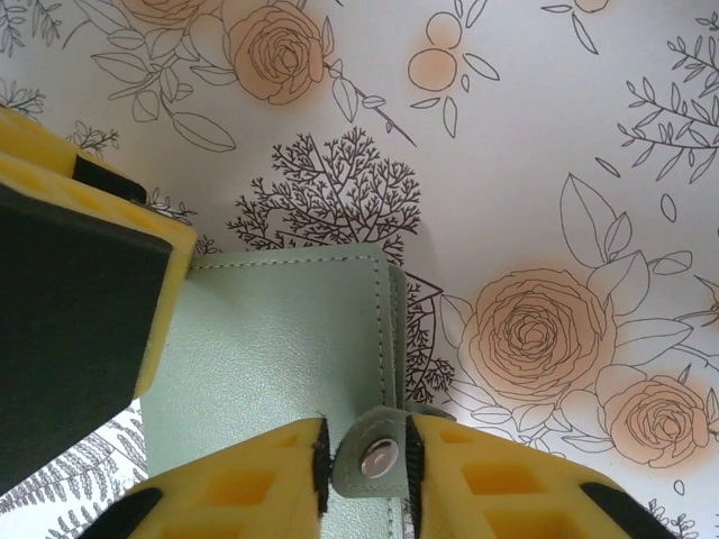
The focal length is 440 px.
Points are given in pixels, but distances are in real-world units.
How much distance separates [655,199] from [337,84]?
3.52 inches

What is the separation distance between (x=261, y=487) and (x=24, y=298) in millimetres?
44

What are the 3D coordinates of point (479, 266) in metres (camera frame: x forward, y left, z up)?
(0.121, -0.032, 0.001)

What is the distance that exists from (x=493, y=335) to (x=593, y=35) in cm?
8.2

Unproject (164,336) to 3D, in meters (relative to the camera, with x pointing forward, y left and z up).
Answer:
(0.086, 0.039, -0.013)

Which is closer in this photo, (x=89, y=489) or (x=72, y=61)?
(x=72, y=61)

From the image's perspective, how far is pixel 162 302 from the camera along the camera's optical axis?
8.0 cm

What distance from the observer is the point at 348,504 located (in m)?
0.117

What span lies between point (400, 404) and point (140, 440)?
8.8cm

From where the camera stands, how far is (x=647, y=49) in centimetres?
10.9

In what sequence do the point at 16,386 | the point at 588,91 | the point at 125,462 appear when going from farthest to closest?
the point at 125,462 → the point at 588,91 → the point at 16,386

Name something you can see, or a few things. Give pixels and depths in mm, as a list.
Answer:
- metal stud (380, 457): 98 mm
- card holder (270, 348): 114 mm

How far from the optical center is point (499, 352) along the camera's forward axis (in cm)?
12.4

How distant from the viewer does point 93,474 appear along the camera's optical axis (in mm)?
147

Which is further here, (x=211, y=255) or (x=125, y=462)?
(x=125, y=462)

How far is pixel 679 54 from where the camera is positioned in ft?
0.354

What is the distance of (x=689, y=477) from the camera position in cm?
12.2

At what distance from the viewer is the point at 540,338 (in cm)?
12.2
